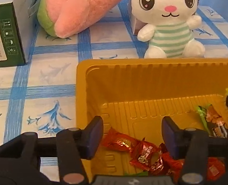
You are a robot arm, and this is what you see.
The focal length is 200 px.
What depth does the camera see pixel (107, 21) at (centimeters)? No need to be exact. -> Approx. 47 centimeters.
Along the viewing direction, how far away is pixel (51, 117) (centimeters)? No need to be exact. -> Approx. 29 centimeters.
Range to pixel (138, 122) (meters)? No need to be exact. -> Approx. 0.29 meters.
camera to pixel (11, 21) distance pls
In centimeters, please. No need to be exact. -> Approx. 29 centimeters.
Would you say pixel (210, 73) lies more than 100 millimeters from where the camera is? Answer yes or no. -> Yes.
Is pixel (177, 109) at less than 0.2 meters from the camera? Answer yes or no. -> No.
